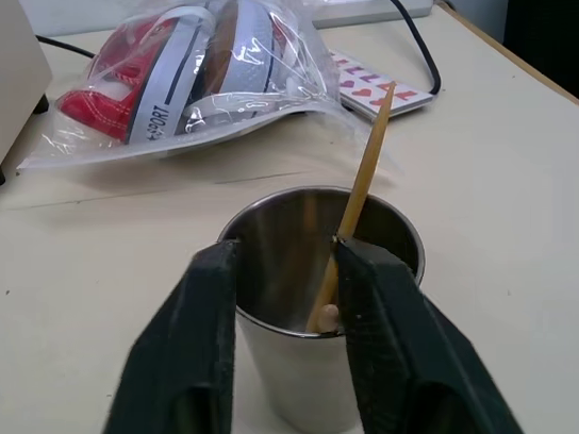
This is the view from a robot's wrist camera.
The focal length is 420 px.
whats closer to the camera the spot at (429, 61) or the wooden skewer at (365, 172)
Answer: The closer one is the wooden skewer at (365, 172).
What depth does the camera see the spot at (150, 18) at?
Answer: 33.4 centimeters, roughly.
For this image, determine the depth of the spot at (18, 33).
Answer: Estimated at 34.9 centimeters.
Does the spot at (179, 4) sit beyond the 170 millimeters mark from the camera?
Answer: Yes
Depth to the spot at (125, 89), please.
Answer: It's about 29.9 centimeters away.
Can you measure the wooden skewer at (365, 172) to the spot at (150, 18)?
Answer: Roughly 28.1 centimeters.
